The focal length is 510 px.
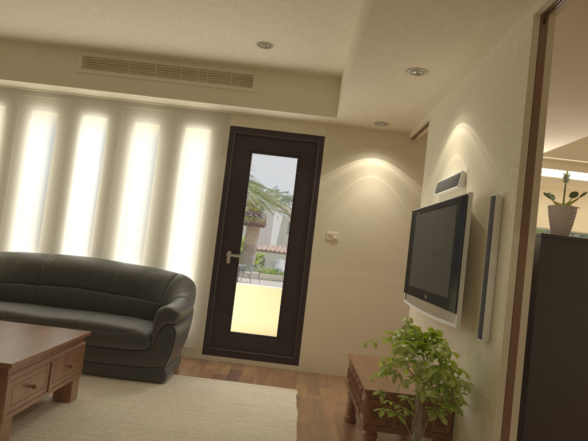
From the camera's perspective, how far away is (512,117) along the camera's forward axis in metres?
2.64

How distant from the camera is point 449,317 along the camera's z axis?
117 inches

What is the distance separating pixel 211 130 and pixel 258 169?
638 mm

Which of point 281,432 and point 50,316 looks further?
point 50,316

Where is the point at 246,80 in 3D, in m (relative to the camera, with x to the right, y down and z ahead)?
(-0.49, -1.46, 5.31)

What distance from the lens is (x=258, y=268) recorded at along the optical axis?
17.7ft

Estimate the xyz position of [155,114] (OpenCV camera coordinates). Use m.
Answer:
(-1.46, -1.12, 5.40)

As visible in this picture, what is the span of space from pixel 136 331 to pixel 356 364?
1.90 meters

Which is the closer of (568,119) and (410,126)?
(568,119)

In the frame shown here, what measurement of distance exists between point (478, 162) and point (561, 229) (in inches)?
23.8

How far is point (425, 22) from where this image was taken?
284 cm

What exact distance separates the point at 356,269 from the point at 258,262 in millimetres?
1034

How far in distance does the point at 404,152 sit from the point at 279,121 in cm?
136

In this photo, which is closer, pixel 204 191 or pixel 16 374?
pixel 16 374

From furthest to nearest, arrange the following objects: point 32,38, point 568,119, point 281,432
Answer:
point 32,38 → point 568,119 → point 281,432

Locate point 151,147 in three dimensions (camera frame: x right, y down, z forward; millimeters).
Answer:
(-1502, -774, 5382)

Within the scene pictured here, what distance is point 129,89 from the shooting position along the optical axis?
5.13 metres

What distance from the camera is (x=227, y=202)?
536 centimetres

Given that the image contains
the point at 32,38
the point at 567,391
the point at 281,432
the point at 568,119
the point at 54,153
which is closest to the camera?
the point at 567,391

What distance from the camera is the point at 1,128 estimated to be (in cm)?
540

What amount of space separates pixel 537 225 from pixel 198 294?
468 centimetres

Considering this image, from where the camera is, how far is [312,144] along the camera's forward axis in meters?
5.41

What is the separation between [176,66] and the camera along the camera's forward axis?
515cm
